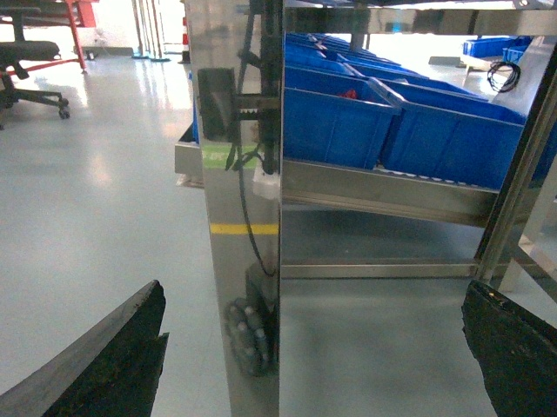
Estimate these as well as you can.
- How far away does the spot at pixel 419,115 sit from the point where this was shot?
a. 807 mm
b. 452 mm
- a. 807 mm
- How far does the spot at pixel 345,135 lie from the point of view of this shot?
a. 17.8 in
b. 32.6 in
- b. 32.6 in
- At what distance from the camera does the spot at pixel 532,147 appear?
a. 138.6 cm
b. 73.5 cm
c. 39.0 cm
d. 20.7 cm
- b. 73.5 cm
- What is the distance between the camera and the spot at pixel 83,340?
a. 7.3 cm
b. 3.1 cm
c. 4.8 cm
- a. 7.3 cm
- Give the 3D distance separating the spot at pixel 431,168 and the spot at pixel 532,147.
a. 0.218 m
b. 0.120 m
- a. 0.218 m
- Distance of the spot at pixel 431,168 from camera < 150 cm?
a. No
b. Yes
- b. Yes
